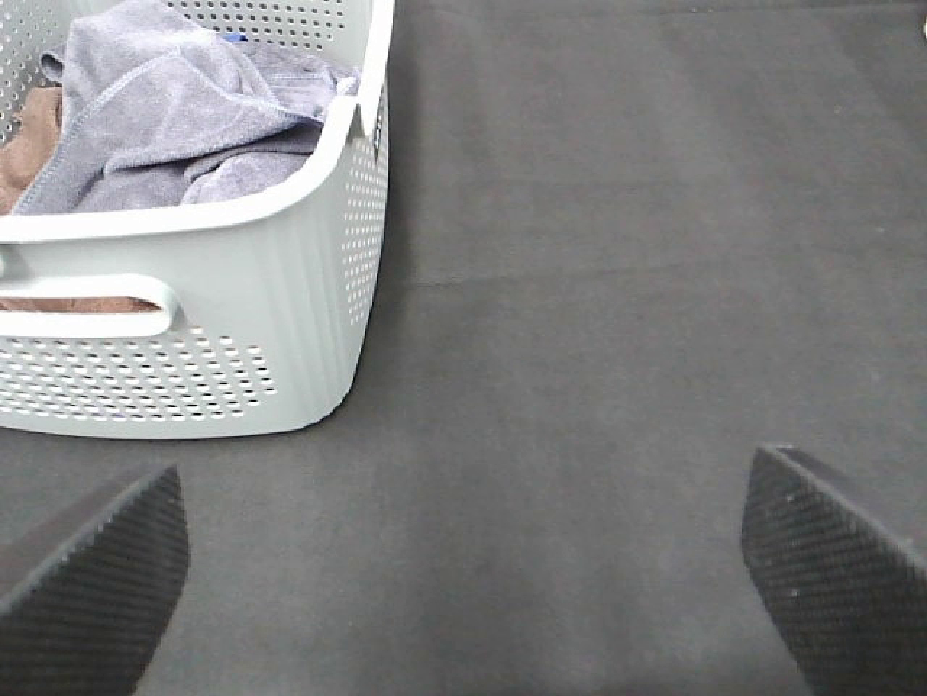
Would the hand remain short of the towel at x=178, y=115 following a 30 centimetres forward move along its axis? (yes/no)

yes

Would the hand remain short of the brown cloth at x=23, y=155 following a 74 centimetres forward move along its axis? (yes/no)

no

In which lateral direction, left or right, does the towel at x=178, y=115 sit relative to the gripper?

left

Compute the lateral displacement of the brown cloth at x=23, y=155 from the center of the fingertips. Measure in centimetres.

26.6 centimetres left

